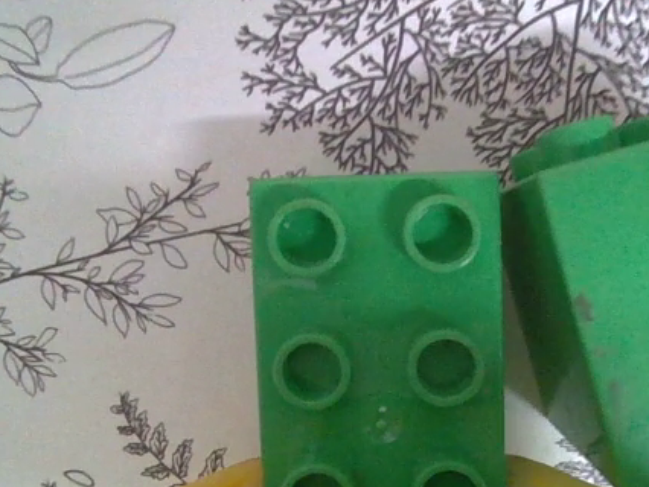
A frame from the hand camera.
The camera is separated from the point at (115, 248) by 0.101 meters.
Relative to the camera, the point at (111, 329) is deeper than the long green brick at (378, 410) by 0.031 meters.
Seen from the camera, the point at (118, 483) lies at a depth of 0.100 meters.
distance from the point at (287, 334) to the long green brick at (378, 410) is roughly 0.014 meters
